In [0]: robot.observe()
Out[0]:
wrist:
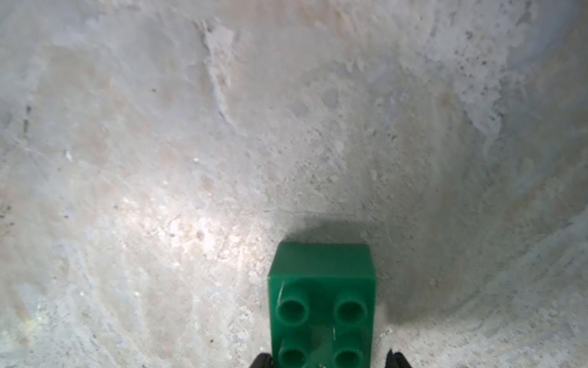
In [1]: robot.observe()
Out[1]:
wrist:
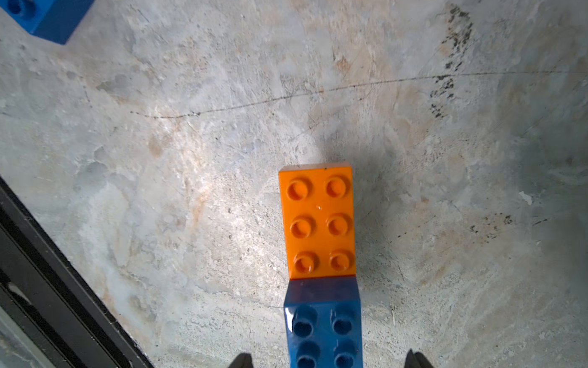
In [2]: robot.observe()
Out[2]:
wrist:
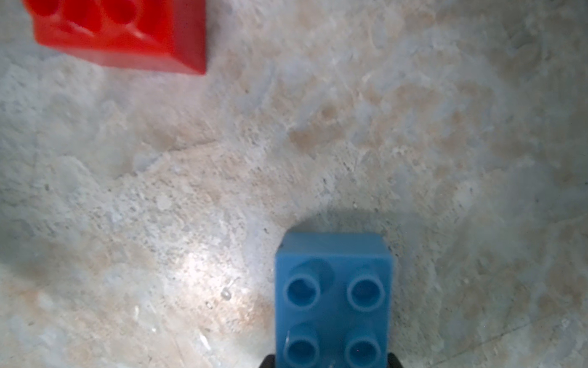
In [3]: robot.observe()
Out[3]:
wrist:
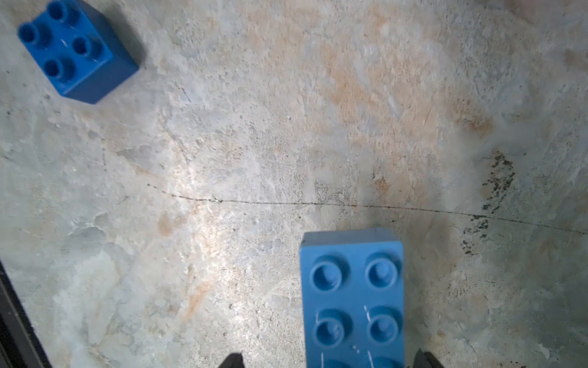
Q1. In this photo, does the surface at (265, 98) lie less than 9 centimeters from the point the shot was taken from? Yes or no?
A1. no

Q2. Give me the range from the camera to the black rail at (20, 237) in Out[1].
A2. approximately 20.5 centimeters

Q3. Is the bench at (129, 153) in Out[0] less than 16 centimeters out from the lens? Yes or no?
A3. yes

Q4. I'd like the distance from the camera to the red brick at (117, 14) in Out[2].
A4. approximately 6.8 centimeters

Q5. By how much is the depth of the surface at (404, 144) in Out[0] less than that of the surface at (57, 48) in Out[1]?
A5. 9.8 centimeters

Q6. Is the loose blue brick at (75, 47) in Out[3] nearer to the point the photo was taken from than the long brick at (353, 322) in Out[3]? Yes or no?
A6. no

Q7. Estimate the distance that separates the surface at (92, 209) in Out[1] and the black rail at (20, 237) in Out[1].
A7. approximately 5.4 centimeters

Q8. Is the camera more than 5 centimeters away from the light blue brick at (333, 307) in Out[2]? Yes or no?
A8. yes

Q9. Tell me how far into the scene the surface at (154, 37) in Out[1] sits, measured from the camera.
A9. approximately 17.8 centimeters

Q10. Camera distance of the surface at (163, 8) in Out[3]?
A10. approximately 16.1 centimeters

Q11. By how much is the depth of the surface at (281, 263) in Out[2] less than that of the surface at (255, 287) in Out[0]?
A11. 3.0 centimeters

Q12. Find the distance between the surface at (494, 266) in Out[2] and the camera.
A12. approximately 8.7 centimeters

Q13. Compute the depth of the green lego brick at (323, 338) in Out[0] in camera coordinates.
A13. approximately 8.3 centimeters

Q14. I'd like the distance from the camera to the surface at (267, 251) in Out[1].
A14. approximately 19.2 centimeters

